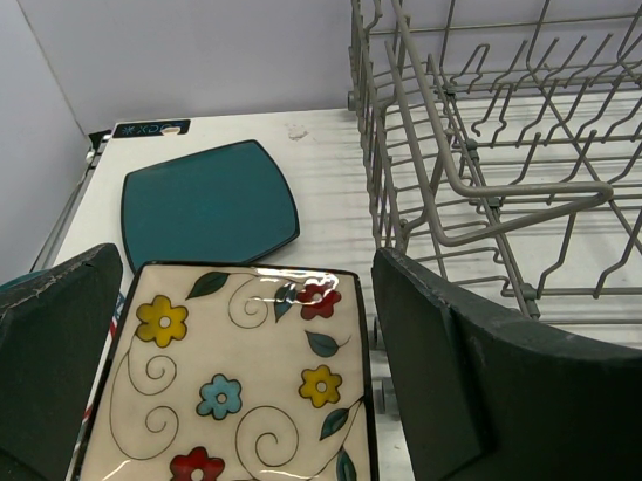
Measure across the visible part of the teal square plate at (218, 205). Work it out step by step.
Physical span ≈ 18.7 cm
Opposite edges: (122, 233), (289, 189)
Apparent span = √((289 - 122)² + (233 - 189)²) = 173 px
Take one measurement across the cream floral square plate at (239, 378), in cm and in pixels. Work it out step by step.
Physical span ≈ 20.9 cm
Opposite edges: (109, 372), (369, 372)
Apparent span = 369 - 109 = 260 px
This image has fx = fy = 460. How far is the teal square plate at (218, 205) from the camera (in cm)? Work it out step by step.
Depth = focal length · physical span / apparent span = 460 · 18.7 / 173 = 49.7 cm
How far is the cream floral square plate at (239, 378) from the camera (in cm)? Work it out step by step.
Depth = focal length · physical span / apparent span = 460 · 20.9 / 260 = 37.0 cm
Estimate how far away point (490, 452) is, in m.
0.074
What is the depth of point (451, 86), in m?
0.572
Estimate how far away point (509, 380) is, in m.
0.066
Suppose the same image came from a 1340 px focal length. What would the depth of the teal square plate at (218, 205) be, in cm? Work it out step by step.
Depth = focal length · physical span / apparent span = 1340 · 18.7 / 173 = 144.8 cm
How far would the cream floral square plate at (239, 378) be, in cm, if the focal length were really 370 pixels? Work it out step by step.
Depth = focal length · physical span / apparent span = 370 · 20.9 / 260 = 29.7 cm
